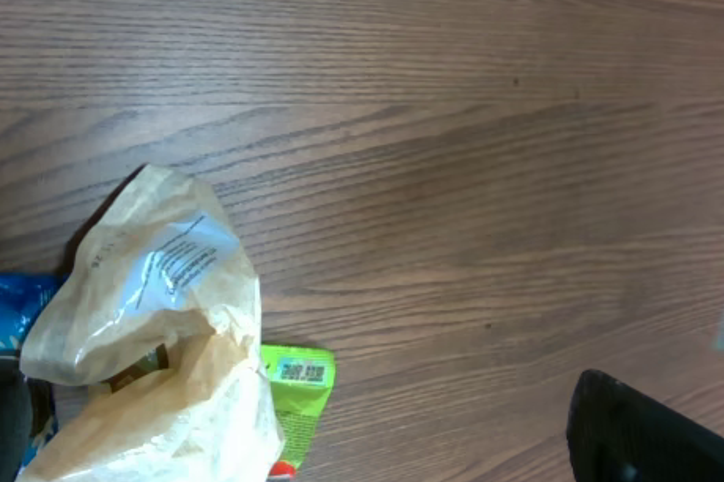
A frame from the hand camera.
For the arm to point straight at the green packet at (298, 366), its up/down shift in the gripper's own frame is 16 cm down.
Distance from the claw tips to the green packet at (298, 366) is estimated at 25 cm.
